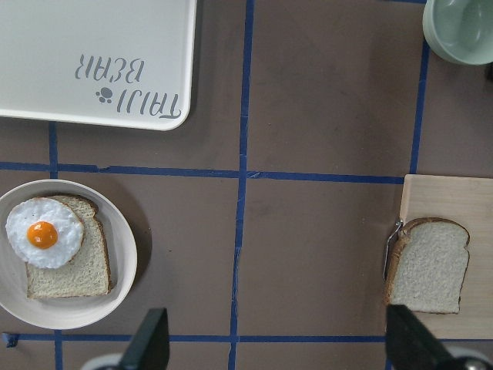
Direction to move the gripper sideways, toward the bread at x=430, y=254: right.
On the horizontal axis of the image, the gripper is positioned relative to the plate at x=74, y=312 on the right.
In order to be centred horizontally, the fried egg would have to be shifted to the right.
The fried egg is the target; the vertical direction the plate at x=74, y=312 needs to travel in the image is up.
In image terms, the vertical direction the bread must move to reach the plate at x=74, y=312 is down.
